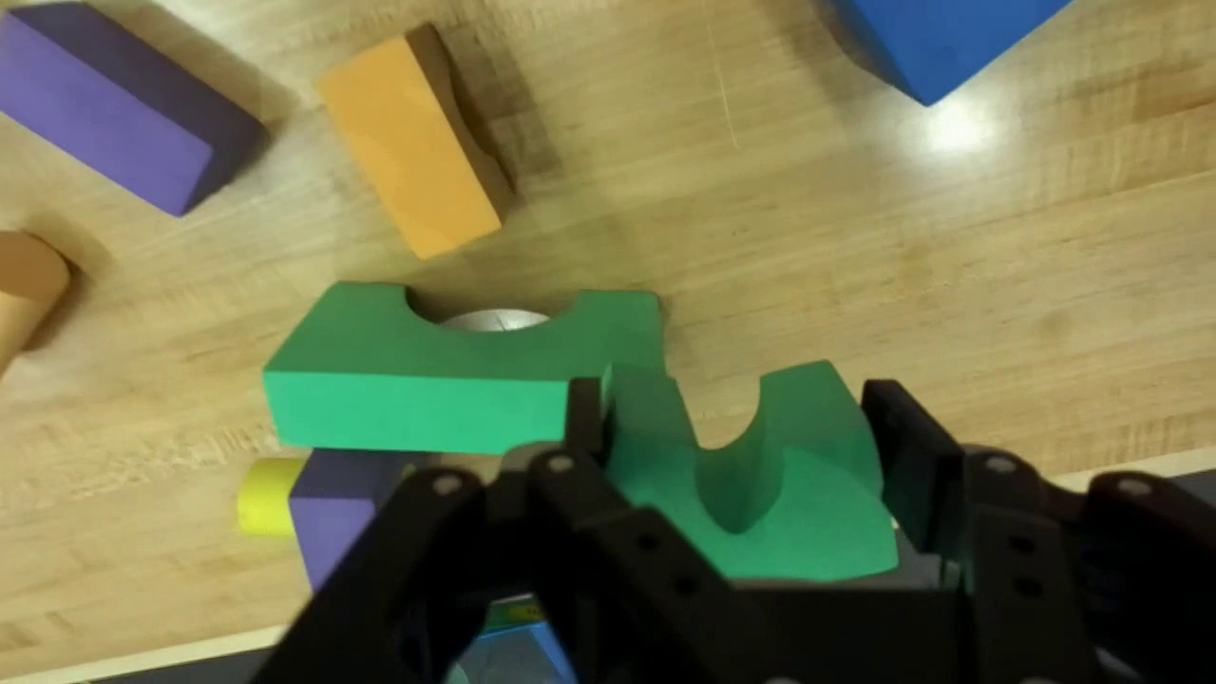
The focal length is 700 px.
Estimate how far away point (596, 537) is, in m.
0.095
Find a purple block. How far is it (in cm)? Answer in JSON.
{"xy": [95, 91], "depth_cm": 24.7}
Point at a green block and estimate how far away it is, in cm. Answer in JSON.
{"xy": [770, 500], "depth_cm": 14.6}
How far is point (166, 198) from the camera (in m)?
0.267
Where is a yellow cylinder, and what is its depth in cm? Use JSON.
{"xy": [263, 514], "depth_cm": 32.4}
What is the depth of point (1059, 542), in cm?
9.4
